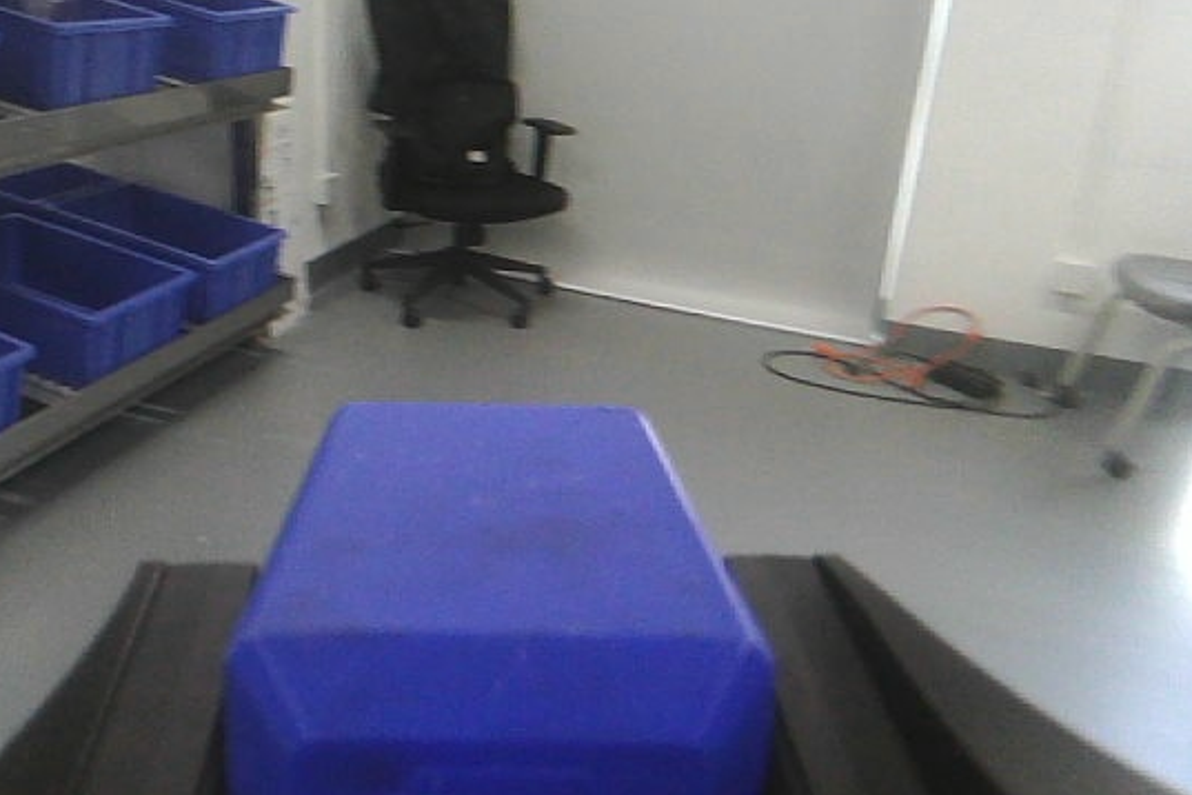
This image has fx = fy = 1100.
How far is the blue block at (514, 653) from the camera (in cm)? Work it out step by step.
True size ≈ 4.0 cm
Endpoints: (229, 653), (769, 653)
Size in the image = 769 - 229 = 540 px
Depth = focal length * true size / size in the image = 1100 * 4.0 / 540 = 8.1 cm
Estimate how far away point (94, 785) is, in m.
0.08
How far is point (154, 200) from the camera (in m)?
2.70
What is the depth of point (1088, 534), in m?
2.40
